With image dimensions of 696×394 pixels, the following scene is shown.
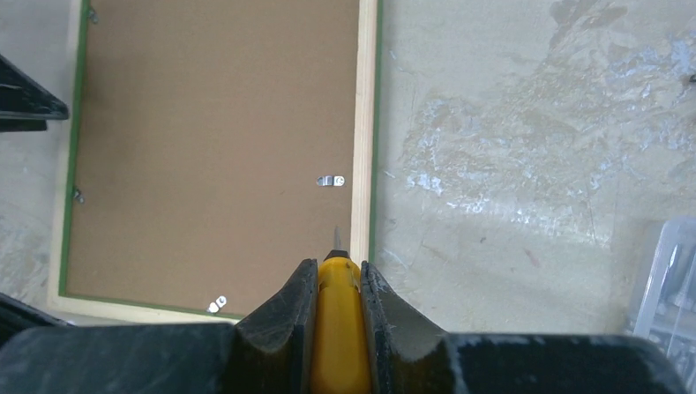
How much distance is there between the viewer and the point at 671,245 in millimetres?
251

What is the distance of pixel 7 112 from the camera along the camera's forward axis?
0.30m

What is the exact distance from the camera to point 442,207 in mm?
298

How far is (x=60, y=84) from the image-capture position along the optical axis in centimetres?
42.0

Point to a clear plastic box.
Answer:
(676,283)

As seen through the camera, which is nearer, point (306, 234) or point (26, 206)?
point (306, 234)

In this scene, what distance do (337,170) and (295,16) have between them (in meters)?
0.14

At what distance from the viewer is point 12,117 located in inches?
11.93

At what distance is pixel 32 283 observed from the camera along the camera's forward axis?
41.7 cm

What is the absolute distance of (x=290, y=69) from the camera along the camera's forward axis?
1.094ft

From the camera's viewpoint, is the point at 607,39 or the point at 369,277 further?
the point at 607,39

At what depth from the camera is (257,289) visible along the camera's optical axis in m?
0.33

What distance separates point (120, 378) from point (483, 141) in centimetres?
29.4

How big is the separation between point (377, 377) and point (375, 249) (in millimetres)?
235

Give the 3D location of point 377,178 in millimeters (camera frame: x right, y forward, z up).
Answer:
(24, 314, 15)

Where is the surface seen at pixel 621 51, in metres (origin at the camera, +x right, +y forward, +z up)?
(0.193, 0.270, 0.103)

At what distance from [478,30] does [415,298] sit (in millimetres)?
215

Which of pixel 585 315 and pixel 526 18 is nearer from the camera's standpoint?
pixel 585 315
